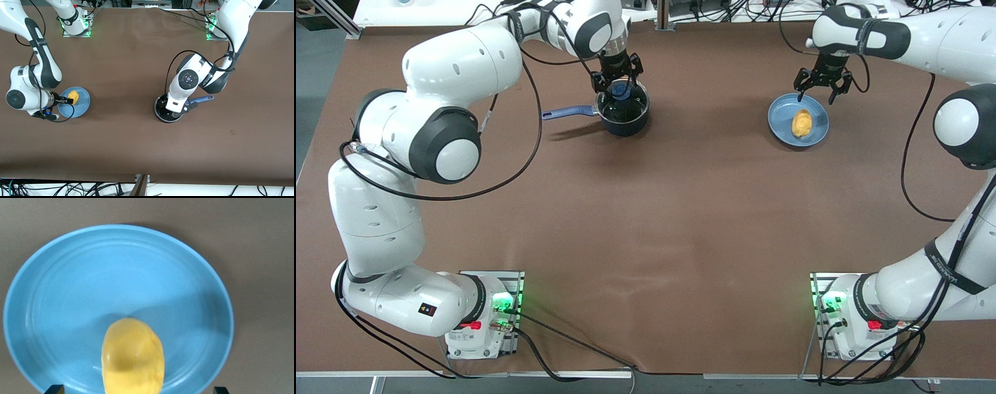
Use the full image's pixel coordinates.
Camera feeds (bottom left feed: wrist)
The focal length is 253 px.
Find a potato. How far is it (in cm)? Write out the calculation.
Position in the image: (133, 364)
Endpoints: (101, 365), (164, 365)
Size in pixels = 164 − 101 = 63 px
Real size ≈ 5.2 cm
Distance = focal length × real size / size in pixels = 253 × 5.2 / 63 = 20.9 cm
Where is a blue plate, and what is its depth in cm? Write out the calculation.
Position in the image: (78, 299)
Endpoints: (3, 322), (233, 322)
Size in pixels = 233 − 3 = 230 px
Real size ≈ 19.6 cm
Distance = focal length × real size / size in pixels = 253 × 19.6 / 230 = 21.6 cm
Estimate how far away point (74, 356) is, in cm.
24.8
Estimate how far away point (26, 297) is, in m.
0.214
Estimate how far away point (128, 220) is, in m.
0.205
